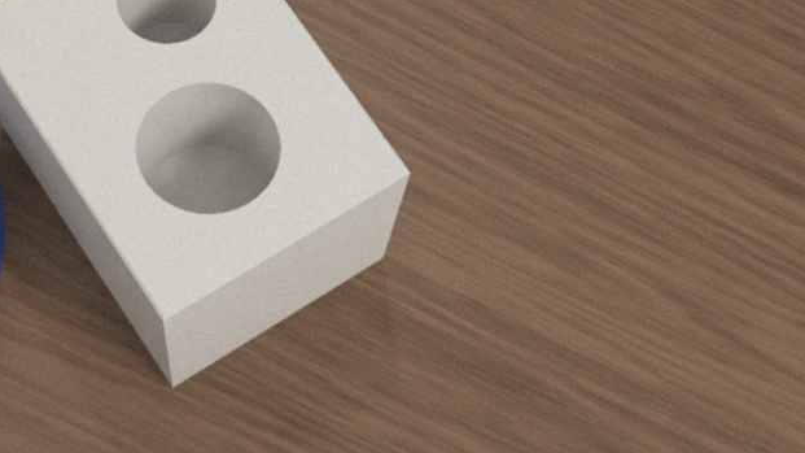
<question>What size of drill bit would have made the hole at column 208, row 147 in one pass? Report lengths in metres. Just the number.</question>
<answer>0.024</answer>
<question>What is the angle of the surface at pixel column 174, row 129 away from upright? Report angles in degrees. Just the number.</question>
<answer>0</answer>
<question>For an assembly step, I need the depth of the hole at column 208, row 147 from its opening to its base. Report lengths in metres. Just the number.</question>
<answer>0.026</answer>
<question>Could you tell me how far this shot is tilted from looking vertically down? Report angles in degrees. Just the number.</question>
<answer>22</answer>
